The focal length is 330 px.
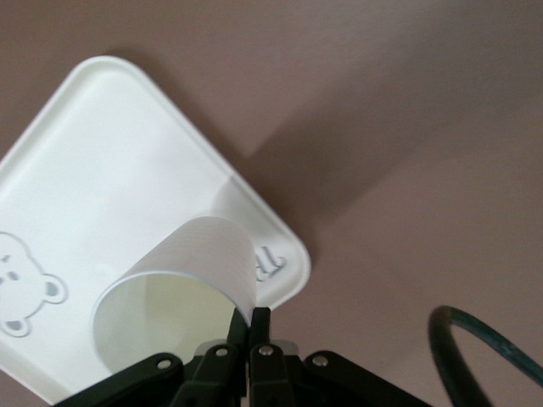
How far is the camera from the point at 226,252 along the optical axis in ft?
0.56

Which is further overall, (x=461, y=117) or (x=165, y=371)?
(x=461, y=117)

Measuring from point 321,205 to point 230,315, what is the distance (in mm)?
103

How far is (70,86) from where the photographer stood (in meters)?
0.22

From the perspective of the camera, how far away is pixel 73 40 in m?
0.21

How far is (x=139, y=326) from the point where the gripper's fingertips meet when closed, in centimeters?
5.9

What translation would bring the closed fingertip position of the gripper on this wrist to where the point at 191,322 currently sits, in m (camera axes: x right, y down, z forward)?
(-0.036, 0.008, 0.024)

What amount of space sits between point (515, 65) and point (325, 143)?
0.12 m

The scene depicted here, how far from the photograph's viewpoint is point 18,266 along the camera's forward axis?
0.27 metres

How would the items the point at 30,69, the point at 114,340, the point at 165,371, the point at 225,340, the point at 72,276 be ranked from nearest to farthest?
the point at 165,371, the point at 225,340, the point at 114,340, the point at 30,69, the point at 72,276

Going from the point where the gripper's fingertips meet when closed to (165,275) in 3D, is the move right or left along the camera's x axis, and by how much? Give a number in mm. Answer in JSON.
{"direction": "left", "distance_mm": 53}

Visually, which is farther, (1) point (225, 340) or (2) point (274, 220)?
(2) point (274, 220)

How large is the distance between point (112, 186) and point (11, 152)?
73mm

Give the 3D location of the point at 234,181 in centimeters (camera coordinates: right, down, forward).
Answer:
(-2.8, -1.7, 23.4)

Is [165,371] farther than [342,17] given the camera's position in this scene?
No

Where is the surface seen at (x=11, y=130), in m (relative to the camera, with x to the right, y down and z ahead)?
(-0.192, -0.055, 0.238)

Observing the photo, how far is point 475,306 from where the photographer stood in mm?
264

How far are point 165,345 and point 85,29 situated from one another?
20.4 centimetres

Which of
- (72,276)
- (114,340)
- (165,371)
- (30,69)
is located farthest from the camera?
(72,276)

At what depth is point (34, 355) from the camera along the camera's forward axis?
1.016ft

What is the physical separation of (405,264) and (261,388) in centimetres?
19.7

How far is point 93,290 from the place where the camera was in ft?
0.91

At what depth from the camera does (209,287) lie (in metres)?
0.20

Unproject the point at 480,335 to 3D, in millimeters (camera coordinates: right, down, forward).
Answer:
(170, 107, 266)

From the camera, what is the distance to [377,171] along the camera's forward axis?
231mm

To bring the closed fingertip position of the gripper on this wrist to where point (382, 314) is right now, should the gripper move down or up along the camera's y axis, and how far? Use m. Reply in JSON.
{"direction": "down", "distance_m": 0.031}

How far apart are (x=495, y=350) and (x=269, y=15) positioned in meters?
0.31
